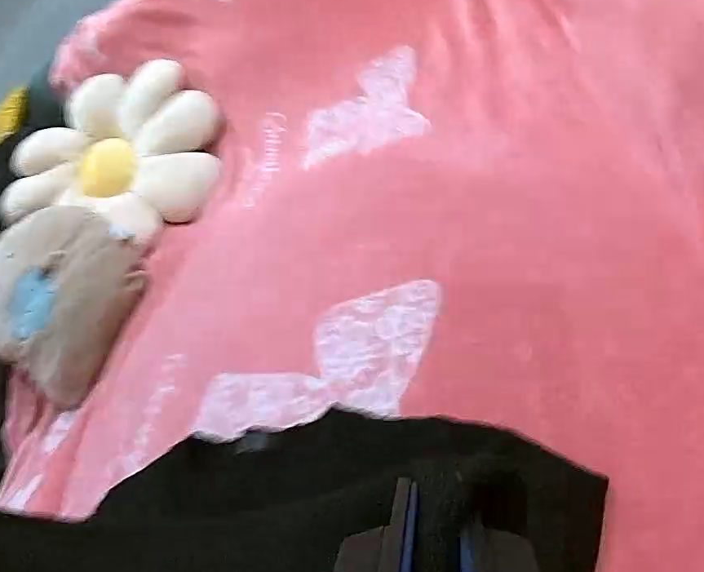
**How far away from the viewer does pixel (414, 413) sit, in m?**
0.324 meters.

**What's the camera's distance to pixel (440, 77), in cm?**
74.9 centimeters.

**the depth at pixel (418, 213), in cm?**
50.6 centimeters.

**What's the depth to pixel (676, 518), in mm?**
201 millimeters.

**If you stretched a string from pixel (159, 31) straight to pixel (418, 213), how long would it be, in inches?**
35.5 inches.

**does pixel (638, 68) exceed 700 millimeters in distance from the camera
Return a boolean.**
False

